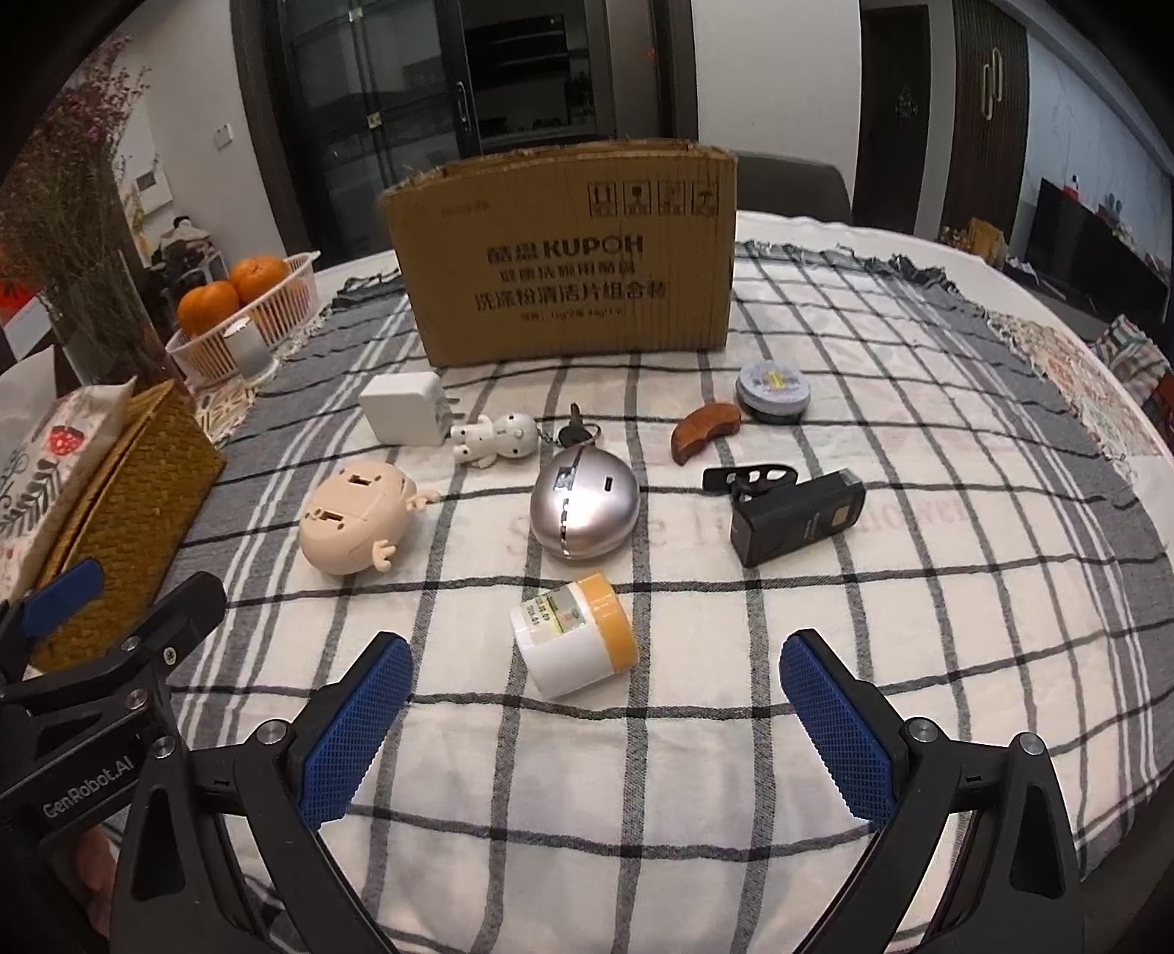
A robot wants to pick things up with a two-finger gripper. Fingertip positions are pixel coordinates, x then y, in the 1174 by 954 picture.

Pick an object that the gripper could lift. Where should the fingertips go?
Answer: [[355, 443], [463, 391]]

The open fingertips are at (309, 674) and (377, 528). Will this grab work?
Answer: No

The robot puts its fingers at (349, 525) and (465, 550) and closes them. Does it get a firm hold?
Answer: No

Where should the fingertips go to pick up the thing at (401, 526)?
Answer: [[309, 585], [431, 487]]

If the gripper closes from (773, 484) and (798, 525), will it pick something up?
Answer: No

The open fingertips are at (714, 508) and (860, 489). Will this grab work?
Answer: Yes

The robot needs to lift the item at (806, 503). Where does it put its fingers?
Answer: [[756, 458], [817, 558]]

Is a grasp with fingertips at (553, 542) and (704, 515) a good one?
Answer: No

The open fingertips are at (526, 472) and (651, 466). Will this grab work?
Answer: No

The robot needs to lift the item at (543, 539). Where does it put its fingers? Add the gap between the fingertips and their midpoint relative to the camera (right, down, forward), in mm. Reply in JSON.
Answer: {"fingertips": [[513, 523], [660, 501]], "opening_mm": 75, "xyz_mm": [-4, 4, 226]}

